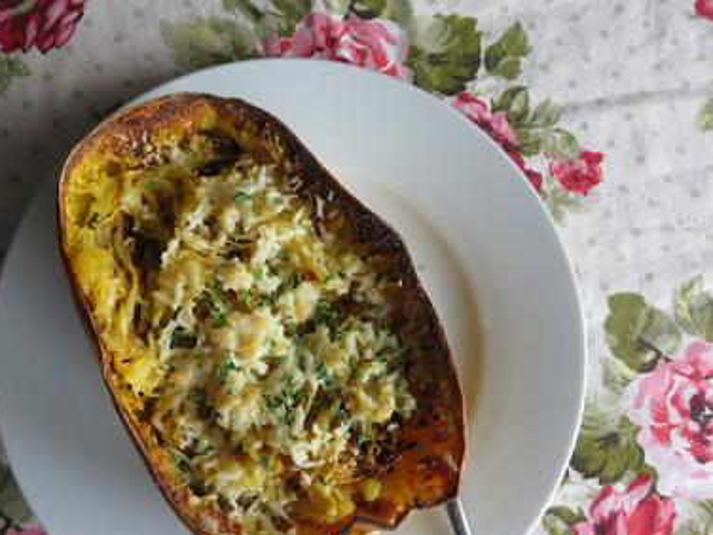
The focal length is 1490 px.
[request] Checking: how far is the round dinner plate at pixel (469, 295) from the white plate rim at pixel (575, 332)? [centimetres] Round it. Leave out the unit.
[reply] 5
[request] How much distance separates the camera from the white plate rim? [centimetres] Round it. Leave out the unit.
[reply] 67
